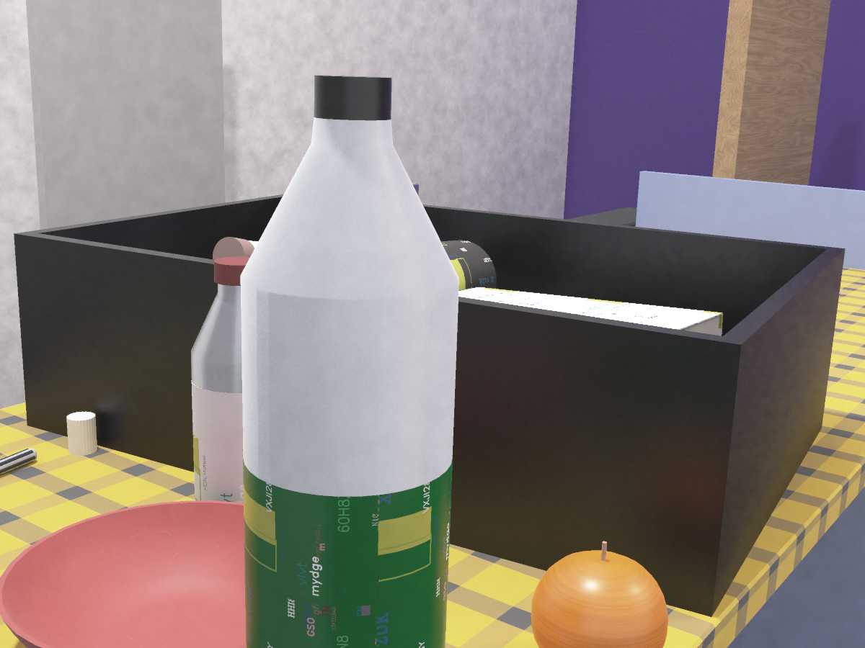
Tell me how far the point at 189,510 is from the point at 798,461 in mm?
501

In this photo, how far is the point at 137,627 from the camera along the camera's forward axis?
0.57m

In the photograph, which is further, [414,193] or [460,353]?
[460,353]

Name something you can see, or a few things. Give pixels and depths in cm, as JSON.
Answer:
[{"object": "bottle", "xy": [348, 394], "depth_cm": 38.0}]

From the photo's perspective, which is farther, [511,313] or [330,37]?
[330,37]

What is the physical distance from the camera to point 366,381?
38.0 centimetres

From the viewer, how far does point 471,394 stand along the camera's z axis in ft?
2.18

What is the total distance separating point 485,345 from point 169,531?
22.9 cm

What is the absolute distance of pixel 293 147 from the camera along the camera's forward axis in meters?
3.71

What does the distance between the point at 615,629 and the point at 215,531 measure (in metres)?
0.26

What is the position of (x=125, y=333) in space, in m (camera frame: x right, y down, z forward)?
(-0.244, 0.007, 0.811)

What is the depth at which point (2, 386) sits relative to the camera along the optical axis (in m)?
3.12

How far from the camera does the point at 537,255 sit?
1046 mm

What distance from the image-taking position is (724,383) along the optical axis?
22.87 inches

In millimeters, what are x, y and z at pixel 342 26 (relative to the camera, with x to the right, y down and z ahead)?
(-331, -1099, 3763)

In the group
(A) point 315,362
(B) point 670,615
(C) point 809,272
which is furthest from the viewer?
(C) point 809,272

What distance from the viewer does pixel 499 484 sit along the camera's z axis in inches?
26.31

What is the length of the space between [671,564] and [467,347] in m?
0.18
